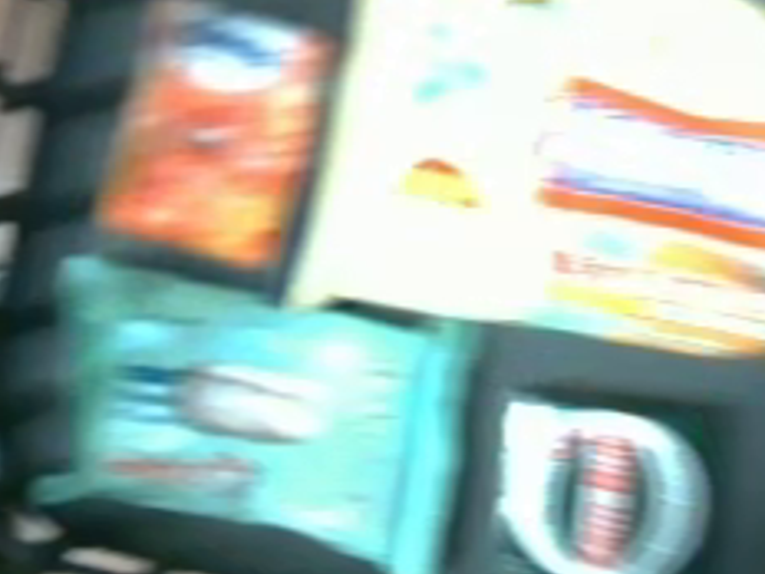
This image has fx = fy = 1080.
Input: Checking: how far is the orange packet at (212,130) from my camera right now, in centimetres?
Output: I'd estimate 32.6 cm.
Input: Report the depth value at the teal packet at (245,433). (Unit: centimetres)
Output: 33.0 cm.
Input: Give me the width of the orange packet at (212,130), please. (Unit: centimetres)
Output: 5.8 cm
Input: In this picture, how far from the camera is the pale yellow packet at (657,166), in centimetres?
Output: 33.2 cm, roughly.
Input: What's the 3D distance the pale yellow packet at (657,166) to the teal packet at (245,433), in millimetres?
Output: The distance is about 152 mm.
